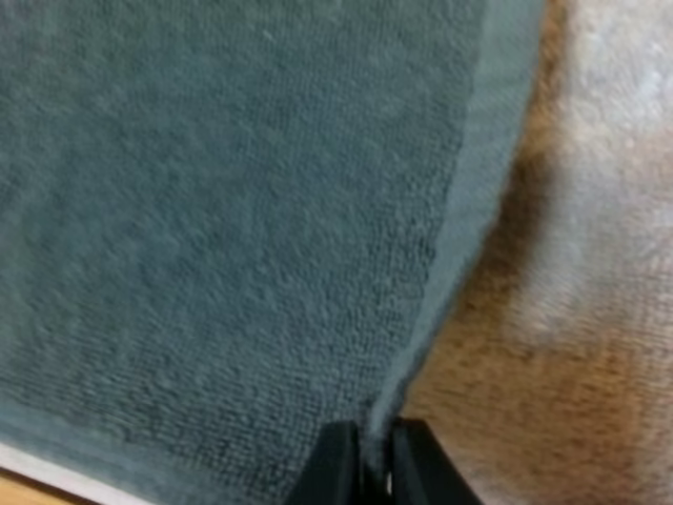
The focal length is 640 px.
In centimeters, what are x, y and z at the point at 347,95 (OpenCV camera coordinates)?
(0.1, -3.7, 14.1)

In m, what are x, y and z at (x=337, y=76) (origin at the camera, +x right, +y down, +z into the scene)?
(-0.002, -0.041, 0.142)

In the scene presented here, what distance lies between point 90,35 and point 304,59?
0.06 metres

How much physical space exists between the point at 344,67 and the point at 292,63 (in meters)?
0.01

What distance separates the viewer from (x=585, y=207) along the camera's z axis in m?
0.15

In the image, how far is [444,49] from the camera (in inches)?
5.38

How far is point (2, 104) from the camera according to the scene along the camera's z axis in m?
0.17

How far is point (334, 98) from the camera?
0.14 metres

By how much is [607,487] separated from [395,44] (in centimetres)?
11.3

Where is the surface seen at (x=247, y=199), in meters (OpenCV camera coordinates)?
(-0.022, -0.014, 0.144)

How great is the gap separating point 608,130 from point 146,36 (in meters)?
0.11

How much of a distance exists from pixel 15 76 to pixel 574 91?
0.14 meters

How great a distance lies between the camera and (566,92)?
0.419ft

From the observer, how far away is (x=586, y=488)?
6.01 inches

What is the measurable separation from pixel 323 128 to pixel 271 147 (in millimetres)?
13

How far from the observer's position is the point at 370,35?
0.14 metres

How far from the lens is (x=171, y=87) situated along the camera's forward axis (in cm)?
15.4

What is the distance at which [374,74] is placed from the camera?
0.460ft
